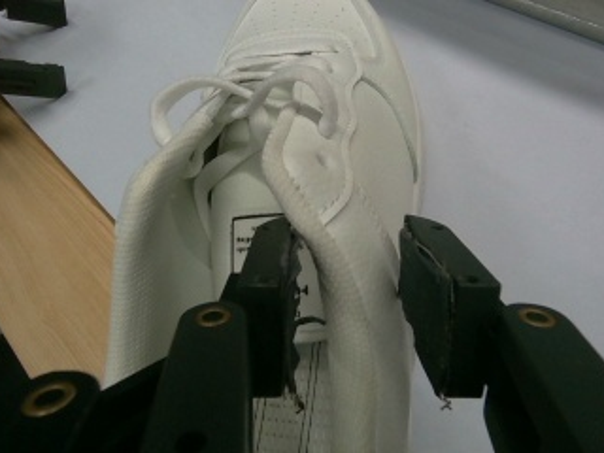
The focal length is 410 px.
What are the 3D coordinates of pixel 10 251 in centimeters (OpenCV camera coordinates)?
(-19.4, 1.7, 27.8)

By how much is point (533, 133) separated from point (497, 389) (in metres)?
0.176

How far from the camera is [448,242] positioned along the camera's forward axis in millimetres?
88

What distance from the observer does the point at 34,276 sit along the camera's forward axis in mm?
264

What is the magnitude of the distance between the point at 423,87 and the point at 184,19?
0.191 meters

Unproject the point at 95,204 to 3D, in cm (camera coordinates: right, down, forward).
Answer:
(-13.6, -1.4, 27.4)

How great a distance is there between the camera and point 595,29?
0.709 ft

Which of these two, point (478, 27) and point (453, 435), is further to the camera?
point (478, 27)

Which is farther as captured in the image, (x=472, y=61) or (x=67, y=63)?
(x=67, y=63)

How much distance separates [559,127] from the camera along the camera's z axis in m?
0.202

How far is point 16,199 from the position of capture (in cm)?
29.7

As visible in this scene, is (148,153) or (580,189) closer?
(580,189)

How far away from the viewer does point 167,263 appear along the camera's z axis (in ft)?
0.409

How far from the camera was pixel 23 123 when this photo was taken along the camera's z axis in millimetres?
331

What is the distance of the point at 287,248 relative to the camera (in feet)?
0.296

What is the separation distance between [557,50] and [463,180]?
9.9 cm

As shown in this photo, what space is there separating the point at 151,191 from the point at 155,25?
253mm
